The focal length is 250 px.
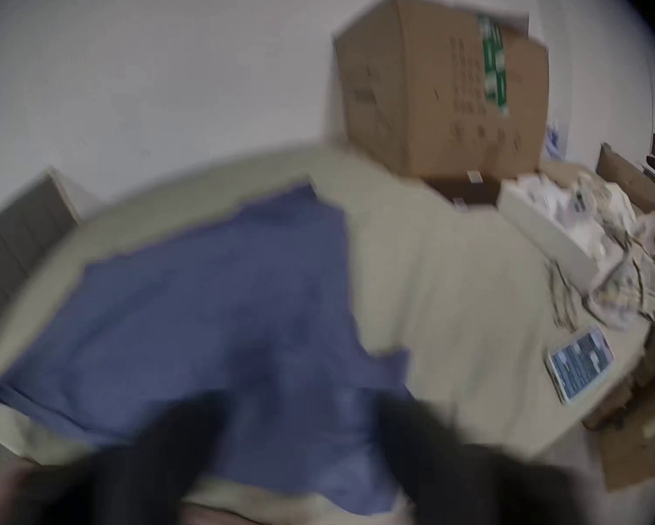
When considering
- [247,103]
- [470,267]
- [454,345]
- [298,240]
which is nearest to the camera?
[454,345]

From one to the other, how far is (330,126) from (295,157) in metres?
0.32

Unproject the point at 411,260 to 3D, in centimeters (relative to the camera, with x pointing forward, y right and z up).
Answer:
(35.7, 12.4, 0.4)

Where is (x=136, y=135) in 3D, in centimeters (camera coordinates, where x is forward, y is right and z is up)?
(81.8, -84.2, 62.2)

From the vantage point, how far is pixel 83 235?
73.8 centimetres

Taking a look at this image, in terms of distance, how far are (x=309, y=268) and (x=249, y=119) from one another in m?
0.92

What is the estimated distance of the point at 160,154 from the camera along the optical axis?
2.993ft

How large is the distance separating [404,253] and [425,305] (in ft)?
0.35

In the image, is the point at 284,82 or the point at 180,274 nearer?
the point at 180,274

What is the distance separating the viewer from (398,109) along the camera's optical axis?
0.55 metres

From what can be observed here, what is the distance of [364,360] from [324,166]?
2.075 ft

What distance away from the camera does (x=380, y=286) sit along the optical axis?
1.059ft

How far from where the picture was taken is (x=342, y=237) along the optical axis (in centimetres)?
40.6

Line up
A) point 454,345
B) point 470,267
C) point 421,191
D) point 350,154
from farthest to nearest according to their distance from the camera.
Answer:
1. point 350,154
2. point 421,191
3. point 470,267
4. point 454,345

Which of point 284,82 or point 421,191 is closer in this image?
point 421,191

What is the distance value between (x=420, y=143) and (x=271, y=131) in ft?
2.33

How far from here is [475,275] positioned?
323 millimetres

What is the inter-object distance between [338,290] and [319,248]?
0.09 m

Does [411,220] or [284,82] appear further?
[284,82]

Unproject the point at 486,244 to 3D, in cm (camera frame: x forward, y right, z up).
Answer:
(37.6, 27.5, 3.7)

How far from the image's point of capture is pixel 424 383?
0.22 metres

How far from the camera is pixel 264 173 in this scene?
0.75 metres

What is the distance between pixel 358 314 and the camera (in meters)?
0.29
